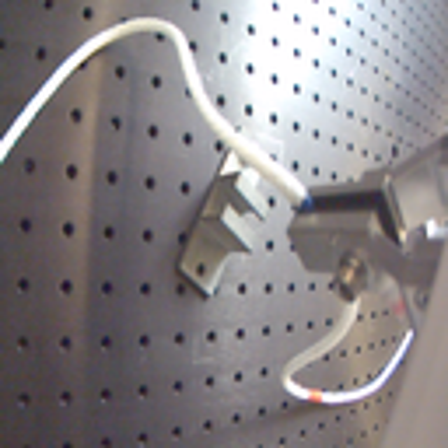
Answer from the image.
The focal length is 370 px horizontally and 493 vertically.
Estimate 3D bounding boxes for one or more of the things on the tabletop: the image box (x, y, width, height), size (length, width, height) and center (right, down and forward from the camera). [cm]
silver metal bracket: [178, 154, 88, 144], [7.3, 3.5, 2.8], [0.4, -0.1, 24.0] cm

